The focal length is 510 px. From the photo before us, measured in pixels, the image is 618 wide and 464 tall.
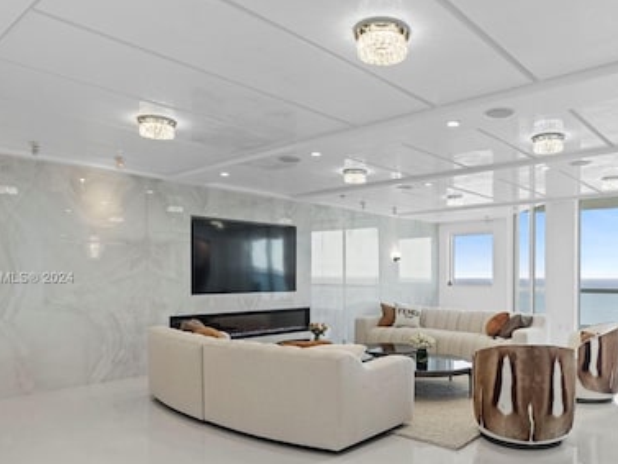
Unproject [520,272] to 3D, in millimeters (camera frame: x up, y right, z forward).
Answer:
(-875, 4559, 10372)

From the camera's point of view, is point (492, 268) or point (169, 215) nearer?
point (169, 215)

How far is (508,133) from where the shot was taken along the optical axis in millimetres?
4681

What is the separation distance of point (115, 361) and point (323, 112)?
14.6 feet

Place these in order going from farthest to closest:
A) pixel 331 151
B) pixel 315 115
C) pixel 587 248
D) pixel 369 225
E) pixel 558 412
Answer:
1. pixel 369 225
2. pixel 587 248
3. pixel 331 151
4. pixel 315 115
5. pixel 558 412

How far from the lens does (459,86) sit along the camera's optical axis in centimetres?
369

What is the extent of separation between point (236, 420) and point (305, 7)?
329 cm

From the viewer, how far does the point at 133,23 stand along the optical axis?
311 centimetres

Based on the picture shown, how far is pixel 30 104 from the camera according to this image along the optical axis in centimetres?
456

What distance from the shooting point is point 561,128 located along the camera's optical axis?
4.48 meters

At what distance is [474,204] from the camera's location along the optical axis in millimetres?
9099

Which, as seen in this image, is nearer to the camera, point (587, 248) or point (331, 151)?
point (331, 151)

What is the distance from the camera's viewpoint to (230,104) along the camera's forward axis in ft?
14.1

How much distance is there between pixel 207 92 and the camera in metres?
4.09

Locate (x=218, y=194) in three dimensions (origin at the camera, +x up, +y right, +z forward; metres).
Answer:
(0.53, -1.29, 8.04)

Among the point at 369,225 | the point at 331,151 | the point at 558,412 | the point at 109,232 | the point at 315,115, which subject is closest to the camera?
the point at 558,412

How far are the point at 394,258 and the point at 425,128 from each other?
21.2 ft

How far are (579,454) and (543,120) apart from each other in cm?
279

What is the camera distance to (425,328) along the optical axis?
837 cm

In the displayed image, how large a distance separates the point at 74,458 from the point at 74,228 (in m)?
3.28

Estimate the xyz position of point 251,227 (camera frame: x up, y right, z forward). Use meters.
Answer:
(0.05, -0.85, 8.35)

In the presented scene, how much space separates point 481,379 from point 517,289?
710 cm

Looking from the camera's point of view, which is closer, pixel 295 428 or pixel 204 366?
pixel 295 428
